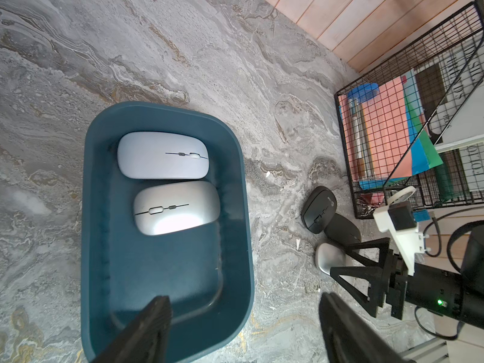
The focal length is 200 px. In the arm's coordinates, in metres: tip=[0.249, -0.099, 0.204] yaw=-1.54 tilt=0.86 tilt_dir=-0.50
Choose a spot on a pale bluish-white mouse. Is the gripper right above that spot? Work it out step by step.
Pale bluish-white mouse: pixel (162, 156)
Spot straight below the gripper: (167, 262)
Offset right in the picture ~ -0.021 m
Offset up in the picture ~ 0.121 m
Picture right, in the arm's axes = (cos(yaw), sin(yaw)) = (cos(-1.54), sin(-1.54)) = (0.031, -1.000)
Picture up, in the arm's axes = (-sin(yaw), cos(yaw)) = (1.000, 0.031)
Move = offset right * picture right + offset up * picture up = -0.021 * (0.031, -1.000) + 0.121 * (1.000, 0.031) = (0.120, 0.025) m
Target = tip + move = (0.249, -0.099) + (0.120, 0.025) = (0.369, -0.074) m
Length of the move = sqrt(0.120**2 + 0.025**2) = 0.123 m
Lined up (within 0.02 m)? 0.123 >= 0.02, so no
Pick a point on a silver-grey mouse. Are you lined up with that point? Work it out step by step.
Silver-grey mouse: pixel (177, 207)
Spot straight below the gripper: (167, 262)
Offset right in the picture ~ 0.002 m
Offset up in the picture ~ 0.063 m
Picture right, in the arm's axes = (cos(yaw), sin(yaw)) = (cos(-1.54), sin(-1.54)) = (0.031, -1.000)
Picture up, in the arm's axes = (-sin(yaw), cos(yaw)) = (1.000, 0.031)
Move = offset right * picture right + offset up * picture up = 0.002 * (0.031, -1.000) + 0.063 * (1.000, 0.031) = (0.063, 0.000) m
Target = tip + move = (0.249, -0.099) + (0.063, 0.000) = (0.312, -0.099) m
Length of the move = sqrt(0.063**2 + 0.000**2) = 0.063 m
Lined up (within 0.02 m)? 0.063 >= 0.02, so no
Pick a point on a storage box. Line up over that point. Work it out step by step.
Storage box: pixel (164, 114)
Spot straight below the gripper: (167, 262)
Offset right in the picture ~ -0.026 m
Offset up in the picture ~ 0.158 m
Picture right, in the arm's axes = (cos(yaw), sin(yaw)) = (cos(-1.54), sin(-1.54)) = (0.031, -1.000)
Picture up, in the arm's axes = (-sin(yaw), cos(yaw)) = (1.000, 0.031)
Move = offset right * picture right + offset up * picture up = -0.026 * (0.031, -1.000) + 0.158 * (1.000, 0.031) = (0.157, 0.031) m
Target = tip + move = (0.249, -0.099) + (0.157, 0.031) = (0.406, -0.068) m
Length of the move = sqrt(0.157**2 + 0.031**2) = 0.160 m
Lined up already (within 0.02 m)? 0.160 >= 0.02, so no
